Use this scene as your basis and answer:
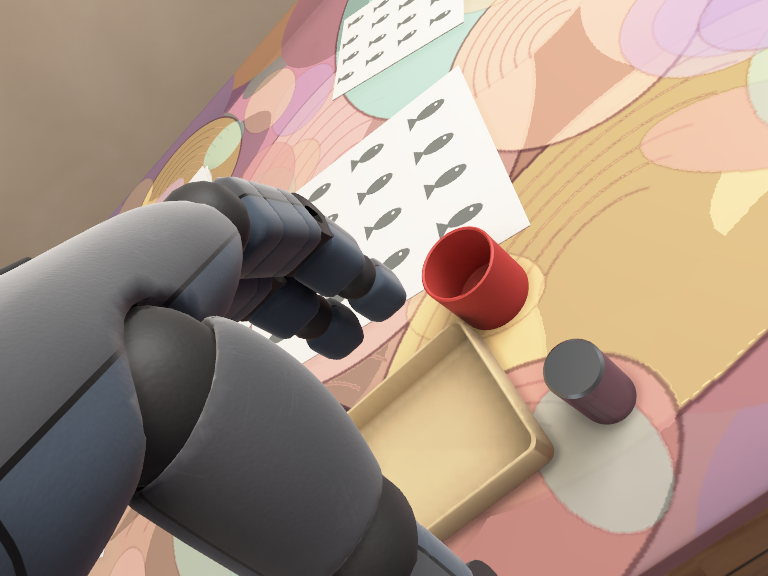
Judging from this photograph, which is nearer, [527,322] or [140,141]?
[527,322]

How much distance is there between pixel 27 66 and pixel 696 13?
146.6 cm

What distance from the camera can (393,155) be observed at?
682 mm

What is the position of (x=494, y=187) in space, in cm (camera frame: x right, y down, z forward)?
(10.7, -9.7, 55.7)

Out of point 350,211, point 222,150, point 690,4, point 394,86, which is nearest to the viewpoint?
point 690,4

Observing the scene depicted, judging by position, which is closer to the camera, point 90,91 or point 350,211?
point 350,211

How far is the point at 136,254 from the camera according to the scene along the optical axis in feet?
0.261

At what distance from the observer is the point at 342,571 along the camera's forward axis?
0.264 feet

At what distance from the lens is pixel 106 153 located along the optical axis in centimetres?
158.1

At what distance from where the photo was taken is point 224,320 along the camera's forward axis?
0.079 m

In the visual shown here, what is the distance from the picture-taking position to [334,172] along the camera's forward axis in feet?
2.452

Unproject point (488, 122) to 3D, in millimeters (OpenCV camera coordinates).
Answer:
(109, -173, 605)

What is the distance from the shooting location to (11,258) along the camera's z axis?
1.677 meters

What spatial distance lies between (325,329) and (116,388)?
0.116 m

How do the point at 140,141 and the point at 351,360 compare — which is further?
the point at 140,141

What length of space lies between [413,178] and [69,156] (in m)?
1.287

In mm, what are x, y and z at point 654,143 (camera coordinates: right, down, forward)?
(219, -117, 468)

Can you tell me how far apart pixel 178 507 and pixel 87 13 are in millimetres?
1606

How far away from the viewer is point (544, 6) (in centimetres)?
62.9

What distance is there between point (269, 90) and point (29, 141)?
88.0 centimetres

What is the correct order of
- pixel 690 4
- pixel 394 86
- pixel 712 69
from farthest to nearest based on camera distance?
pixel 394 86, pixel 690 4, pixel 712 69

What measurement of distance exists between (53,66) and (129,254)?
5.335ft

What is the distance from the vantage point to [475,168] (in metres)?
0.585
